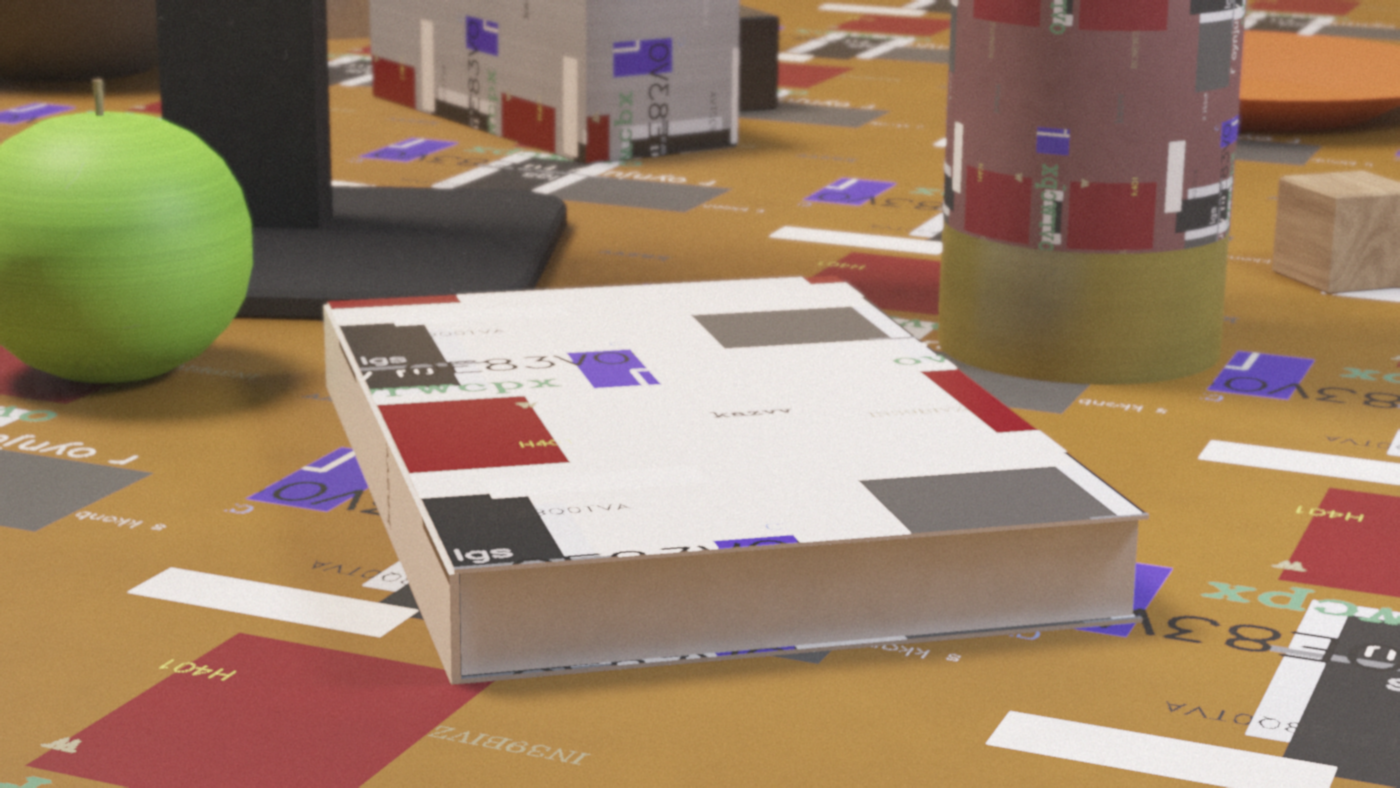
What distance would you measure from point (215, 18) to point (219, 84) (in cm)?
2.3

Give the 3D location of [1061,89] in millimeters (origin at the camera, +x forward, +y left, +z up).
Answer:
(719, -104, 88)

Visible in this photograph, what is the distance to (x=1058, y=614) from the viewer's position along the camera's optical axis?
1.817 feet

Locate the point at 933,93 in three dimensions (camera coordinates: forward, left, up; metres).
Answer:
(1.240, -0.116, 0.150)

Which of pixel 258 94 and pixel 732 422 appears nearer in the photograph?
pixel 732 422

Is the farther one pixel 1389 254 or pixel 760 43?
pixel 760 43

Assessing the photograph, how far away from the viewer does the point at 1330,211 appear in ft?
2.771

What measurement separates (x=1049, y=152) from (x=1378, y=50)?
1.967 ft

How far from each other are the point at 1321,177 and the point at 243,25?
379 mm

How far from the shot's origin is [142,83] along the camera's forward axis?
1.241 m

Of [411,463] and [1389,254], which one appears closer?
[411,463]

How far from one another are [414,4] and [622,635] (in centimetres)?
68.3

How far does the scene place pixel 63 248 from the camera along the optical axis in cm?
68.8

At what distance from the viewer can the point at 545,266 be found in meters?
0.867

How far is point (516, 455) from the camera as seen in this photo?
1.922 feet

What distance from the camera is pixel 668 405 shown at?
62.7 cm

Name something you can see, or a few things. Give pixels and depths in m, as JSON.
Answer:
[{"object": "block", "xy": [1338, 231], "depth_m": 0.845}]

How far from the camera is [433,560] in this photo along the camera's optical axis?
0.534 m
